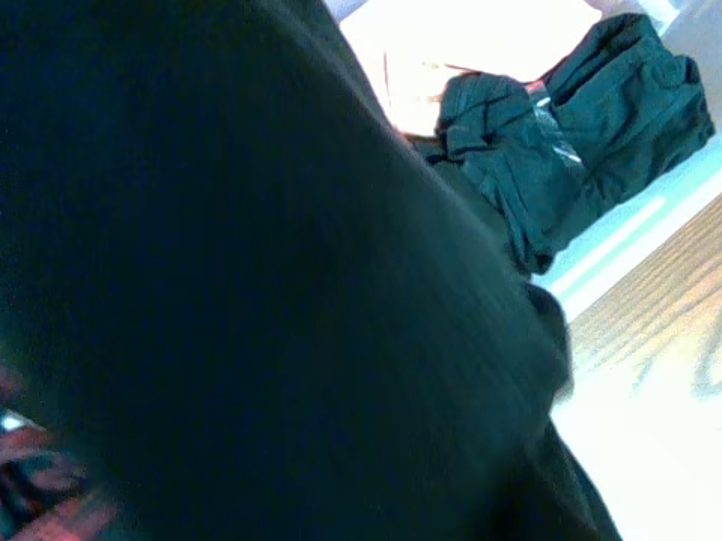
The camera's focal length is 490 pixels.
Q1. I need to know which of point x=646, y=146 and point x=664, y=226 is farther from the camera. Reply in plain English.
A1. It would be point x=646, y=146.

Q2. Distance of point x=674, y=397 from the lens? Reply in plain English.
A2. Roughly 14.1 in from the viewpoint.

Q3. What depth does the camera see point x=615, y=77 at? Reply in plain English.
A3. Point x=615, y=77 sits about 11.6 in away.

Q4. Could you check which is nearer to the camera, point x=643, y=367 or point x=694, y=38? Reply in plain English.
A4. That would be point x=694, y=38.

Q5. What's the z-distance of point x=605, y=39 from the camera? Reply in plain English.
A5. Depth: 12.1 in.

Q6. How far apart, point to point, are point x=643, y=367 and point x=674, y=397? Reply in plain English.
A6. I'd say 1.3 in.

